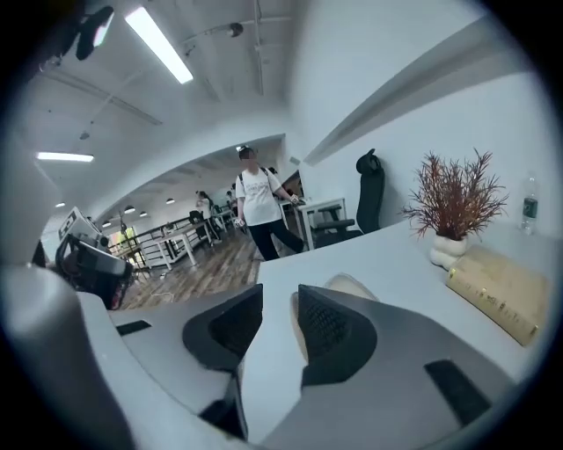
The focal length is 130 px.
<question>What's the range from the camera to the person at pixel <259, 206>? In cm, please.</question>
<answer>152.8 cm.</answer>
